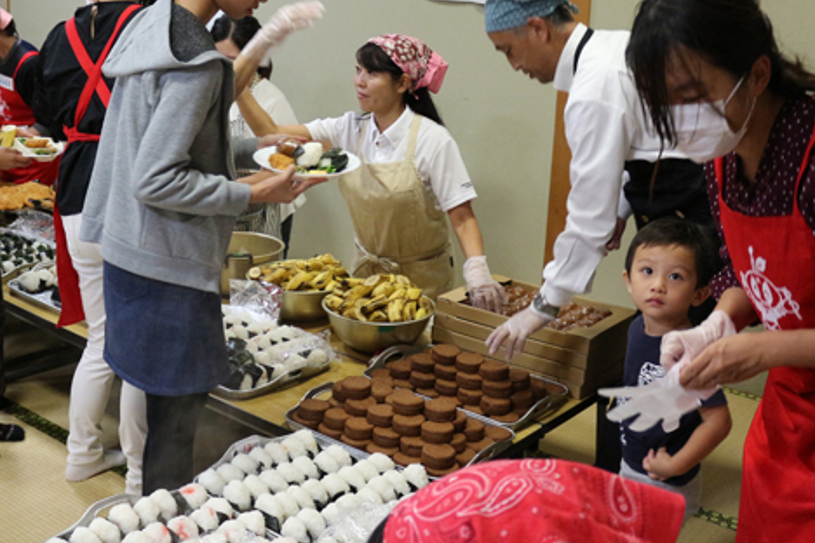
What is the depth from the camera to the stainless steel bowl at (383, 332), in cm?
255.5
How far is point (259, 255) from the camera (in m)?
3.359
